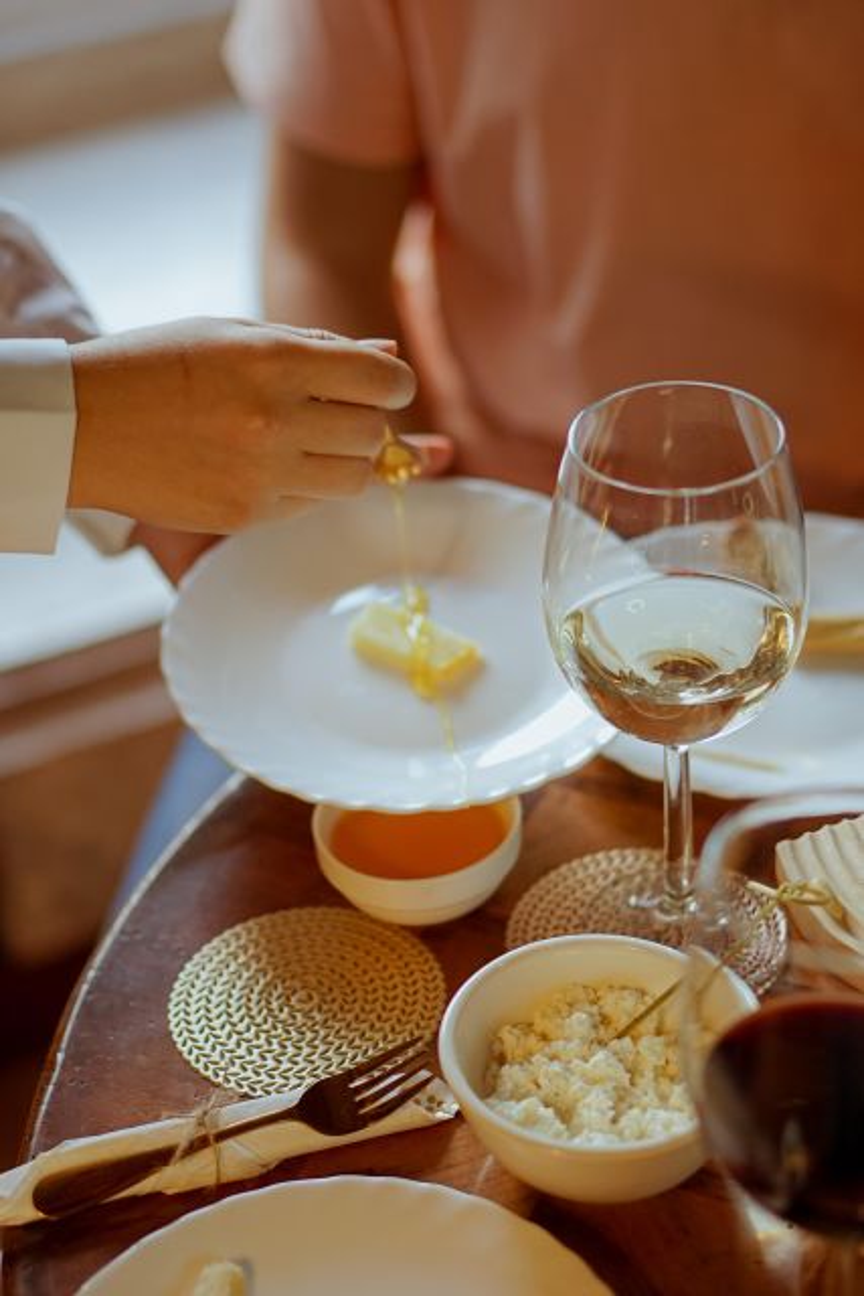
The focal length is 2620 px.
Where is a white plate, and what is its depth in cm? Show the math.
Position in the image: (355, 1244)
Opposite edges: (96, 1276), (581, 1260)
Size in pixels = sqrt((581 - 96)^2 + (1276 - 1260)^2) = 485 px
True size: about 15.4 cm
Distance = focal length * true size / size in pixels = 2620 * 15.4 / 485 = 83.2 cm
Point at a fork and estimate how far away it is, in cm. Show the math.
Position in the image: (312, 1110)
Opposite edges: (33, 1203), (421, 1070)
Size in pixels = sqrt((421 - 33)^2 + (1203 - 1070)^2) = 410 px
True size: about 13.9 cm
Distance = focal length * true size / size in pixels = 2620 * 13.9 / 410 = 88.8 cm
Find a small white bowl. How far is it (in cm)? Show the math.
Position in the image: (521, 1001)
Opposite edges: (541, 944), (606, 1199)
Size in pixels = sqrt((606 - 541)^2 + (1199 - 944)^2) = 263 px
True size: about 8.5 cm
Distance = focal length * true size / size in pixels = 2620 * 8.5 / 263 = 84.7 cm
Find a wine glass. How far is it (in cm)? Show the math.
Position in the image: (670, 602)
Opposite edges: (642, 934), (690, 383)
Size in pixels = sqrt((690 - 642)^2 + (934 - 383)^2) = 553 px
True size: about 19.7 cm
Distance = focal length * true size / size in pixels = 2620 * 19.7 / 553 = 93.3 cm
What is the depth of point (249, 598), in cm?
114.0
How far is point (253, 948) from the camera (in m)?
0.98
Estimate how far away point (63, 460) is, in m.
0.97
